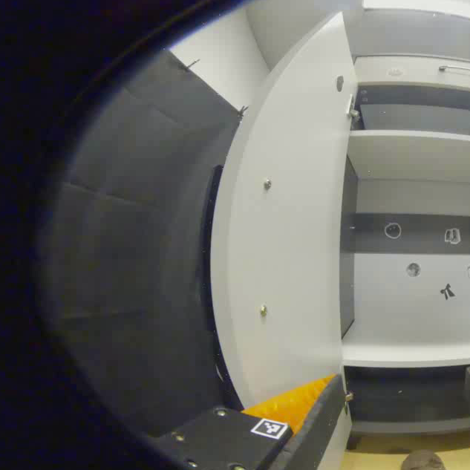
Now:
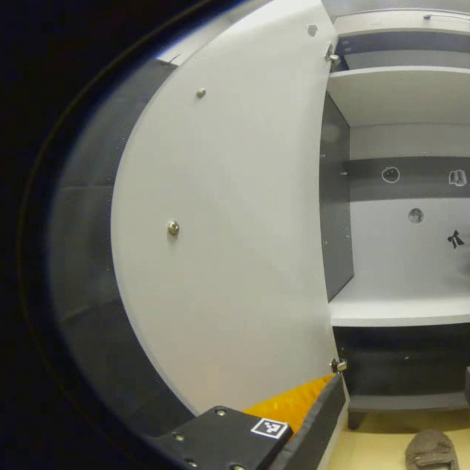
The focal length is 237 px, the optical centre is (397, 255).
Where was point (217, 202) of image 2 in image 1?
[279, 279]
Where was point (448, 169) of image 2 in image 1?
[444, 227]
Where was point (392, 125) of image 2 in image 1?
[397, 183]
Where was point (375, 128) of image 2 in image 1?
[382, 185]
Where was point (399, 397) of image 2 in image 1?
[395, 425]
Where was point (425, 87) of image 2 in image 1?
[431, 153]
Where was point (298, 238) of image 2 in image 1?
[324, 296]
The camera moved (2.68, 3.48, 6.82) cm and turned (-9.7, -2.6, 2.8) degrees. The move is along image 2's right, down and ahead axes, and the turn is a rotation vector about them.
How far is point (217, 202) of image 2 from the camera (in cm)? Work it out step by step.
Same point in image 1: (279, 279)
Lens distortion: too large to triangulate
Depth ≈ 11.8 cm
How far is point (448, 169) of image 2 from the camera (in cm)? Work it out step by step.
Same point in image 1: (444, 227)
Lens distortion: too large to triangulate
Depth ≈ 49.9 cm
